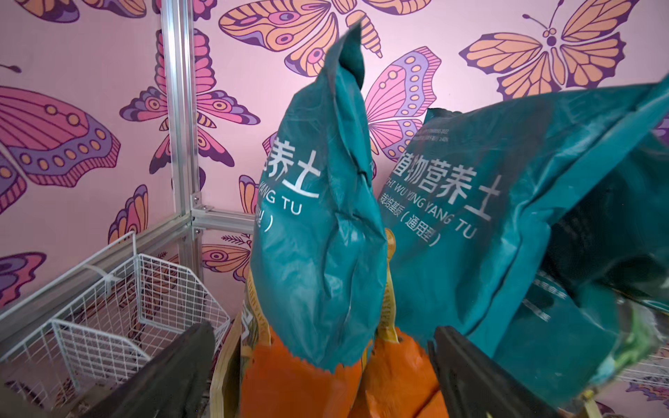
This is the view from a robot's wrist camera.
Is the teal bag at x=496, y=169 sitting left or right of the fingertips?
right

How far forward is the teal bag at x=496, y=169, measured from the fingertips along where the gripper points in cm?
8.6 cm

